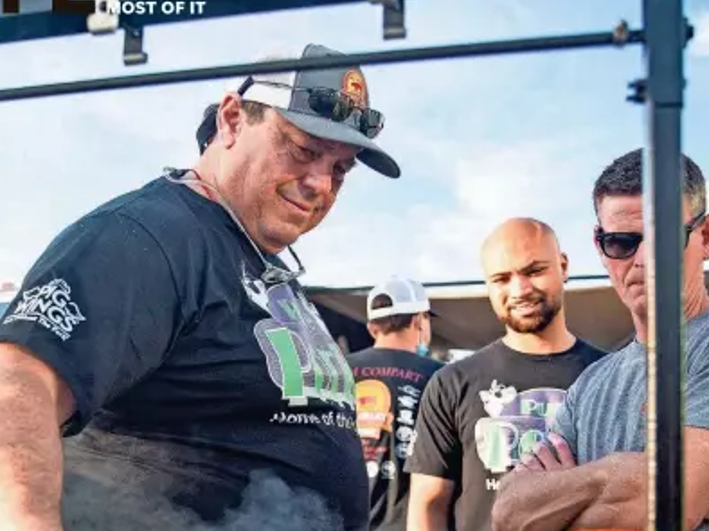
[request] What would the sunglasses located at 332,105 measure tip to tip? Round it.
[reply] 18 cm
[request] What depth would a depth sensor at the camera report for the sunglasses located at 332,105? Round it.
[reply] 189 cm
